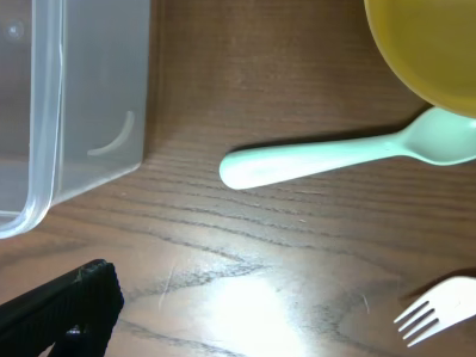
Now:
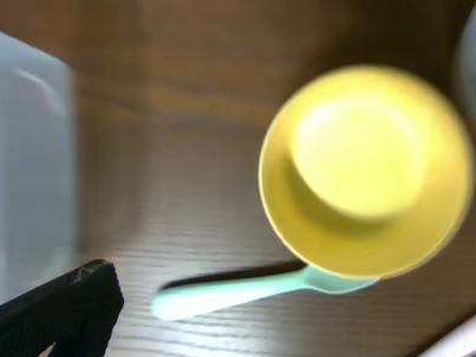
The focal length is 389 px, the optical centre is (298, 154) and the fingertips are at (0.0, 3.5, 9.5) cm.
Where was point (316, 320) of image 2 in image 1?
[411, 200]
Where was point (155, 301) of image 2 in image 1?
[223, 166]
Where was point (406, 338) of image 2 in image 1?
out of view
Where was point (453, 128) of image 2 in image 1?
out of view
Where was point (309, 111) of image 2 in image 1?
out of view
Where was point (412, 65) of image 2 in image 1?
out of view
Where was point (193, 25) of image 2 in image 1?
out of view
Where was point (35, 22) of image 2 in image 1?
out of view
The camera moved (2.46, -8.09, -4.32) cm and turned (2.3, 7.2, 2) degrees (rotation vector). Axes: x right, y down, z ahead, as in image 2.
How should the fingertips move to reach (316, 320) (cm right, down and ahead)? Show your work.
Same point in image 1: (411, 200)
Lens distortion: small
With the camera's turn undone = (411, 200) rotated by (-2.3, -7.2, -2) degrees = (362, 211)
Disparity in y = 211 - 320 = -109 px
Pixels from centre = 211 - 154 = 57 px
Depth = (focal length * move down - pixels from centre * move ahead) / disparity = (389 * (-8.09) - 57 * (-4.32)) / (-109) = (-3147.01 - (-246.24)) / (-109) = -2900.77 / (-109) = 26.6 cm
Right of the camera = (x - centre x) * depth / focal length = (316 - 298) * 26.6 / 389 = 1.2 cm
Down from the camera = (y - centre y) * depth / focal length = (320 - 154) * 26.6 / 389 = 11.4 cm
From the fingertips = (right, down, depth) - fingertips = (1.2, 11.4, 26.6) - (0.0, 3.5, 9.5) = (1.2, 7.9, 17.1) cm
If I closed now, would that point be between the fingertips? no
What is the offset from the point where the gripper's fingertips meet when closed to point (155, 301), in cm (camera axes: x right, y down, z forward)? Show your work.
Same point in image 1: (223, 166)
Lens distortion: small
With the camera's turn undone = (223, 166) rotated by (-2.3, -7.2, -2) degrees = (171, 186)
Disparity in y = 186 - 301 = -115 px
Pixels from centre = 186 - 154 = 32 px
Depth = (focal length * move down - pixels from centre * move ahead) / disparity = (389 * (-8.09) - 32 * (-4.32)) / (-115) = (-3147.01 - (-138.24)) / (-115) = -3008.77 / (-115) = 26.2 cm
Right of the camera = (x - centre x) * depth / focal length = (155 - 298) * 26.2 / 389 = -9.6 cm
Down from the camera = (y - centre y) * depth / focal length = (301 - 154) * 26.2 / 389 = 9.9 cm
From the fingertips = (right, down, depth) - fingertips = (-9.6, 9.9, 26.2) - (0.0, 3.5, 9.5) = (-9.6, 6.4, 16.7) cm
If I closed now, would that point be between the fingertips? no
